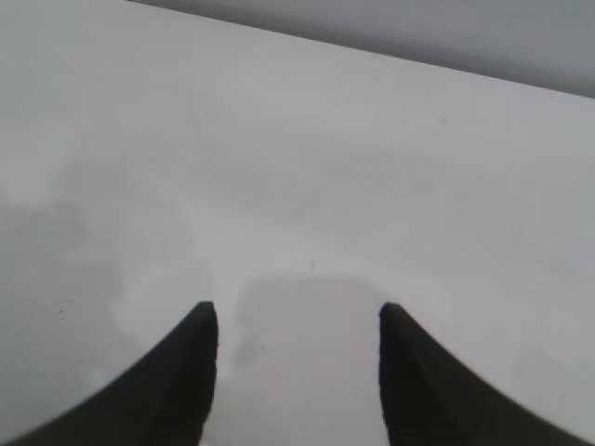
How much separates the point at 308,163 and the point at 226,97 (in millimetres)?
79

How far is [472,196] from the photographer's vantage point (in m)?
0.285

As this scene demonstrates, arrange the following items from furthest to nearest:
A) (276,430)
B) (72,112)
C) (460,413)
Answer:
(72,112), (276,430), (460,413)

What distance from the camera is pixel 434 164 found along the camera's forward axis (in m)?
0.296

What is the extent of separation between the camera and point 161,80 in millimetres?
334

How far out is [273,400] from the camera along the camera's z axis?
241 mm

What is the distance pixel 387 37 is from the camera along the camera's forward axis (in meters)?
0.392

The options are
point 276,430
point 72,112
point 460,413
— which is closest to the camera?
point 460,413

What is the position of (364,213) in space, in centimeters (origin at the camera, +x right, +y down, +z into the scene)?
(3.8, 0.0, 28.0)

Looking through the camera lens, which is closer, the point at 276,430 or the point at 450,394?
the point at 450,394

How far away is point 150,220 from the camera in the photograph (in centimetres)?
28.3

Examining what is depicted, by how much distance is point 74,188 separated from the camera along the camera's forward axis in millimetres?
292

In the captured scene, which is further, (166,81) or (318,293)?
(166,81)

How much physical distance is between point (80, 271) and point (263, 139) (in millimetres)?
133

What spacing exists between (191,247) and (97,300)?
5.8 cm

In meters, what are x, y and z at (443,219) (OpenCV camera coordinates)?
(0.083, 0.004, 0.278)

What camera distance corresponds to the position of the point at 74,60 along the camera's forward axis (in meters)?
0.343

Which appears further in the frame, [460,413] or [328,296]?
[328,296]

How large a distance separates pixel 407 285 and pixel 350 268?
3.2 cm

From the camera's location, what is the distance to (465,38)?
1.210 feet

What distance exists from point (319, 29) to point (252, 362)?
285 mm

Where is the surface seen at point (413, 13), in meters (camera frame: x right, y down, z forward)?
(0.085, -0.150, 0.362)

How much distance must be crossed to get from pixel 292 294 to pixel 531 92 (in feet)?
0.720
